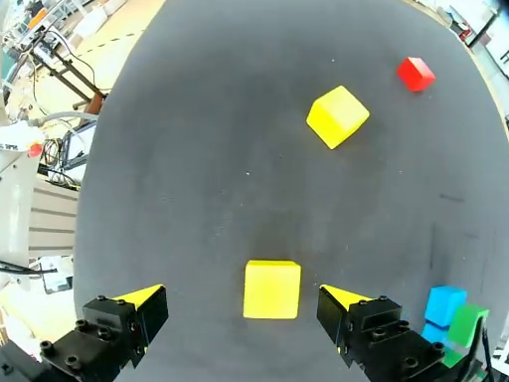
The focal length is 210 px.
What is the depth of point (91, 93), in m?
0.953
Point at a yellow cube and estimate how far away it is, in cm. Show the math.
Position in the image: (272, 288)
Endpoints: (243, 288), (299, 291)
Size in the image = sqrt((299 - 243)^2 + (291 - 288)^2) = 56 px
Physical size: about 2.9 cm
Depth = focal length * physical size / size in the image = 210 * 2.9 / 56 = 10.9 cm
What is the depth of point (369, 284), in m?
0.129
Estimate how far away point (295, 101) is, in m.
0.145
